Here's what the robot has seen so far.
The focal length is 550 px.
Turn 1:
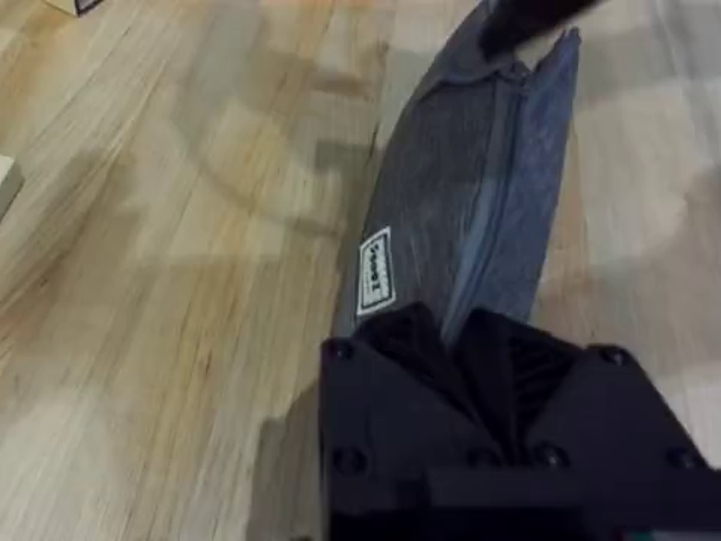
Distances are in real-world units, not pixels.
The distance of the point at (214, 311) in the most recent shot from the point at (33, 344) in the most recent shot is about 0.079 m.
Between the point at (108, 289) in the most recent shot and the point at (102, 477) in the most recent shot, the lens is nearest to the point at (102, 477) in the most recent shot.
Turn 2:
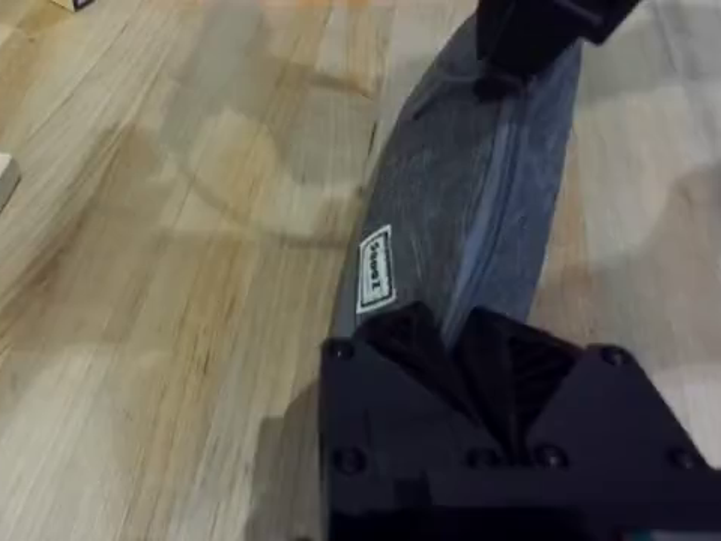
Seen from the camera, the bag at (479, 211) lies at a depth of 0.215 m.
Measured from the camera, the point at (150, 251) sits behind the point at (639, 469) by 0.160 m.
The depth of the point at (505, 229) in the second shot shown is 0.213 m.
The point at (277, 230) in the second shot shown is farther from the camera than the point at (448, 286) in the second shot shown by 0.076 m.
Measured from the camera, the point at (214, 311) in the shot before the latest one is 0.255 m away.
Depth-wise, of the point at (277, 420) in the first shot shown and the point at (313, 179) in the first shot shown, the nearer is the point at (277, 420) in the first shot shown.
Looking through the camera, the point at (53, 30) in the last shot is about 0.322 m away.
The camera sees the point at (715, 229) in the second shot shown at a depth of 0.367 m.
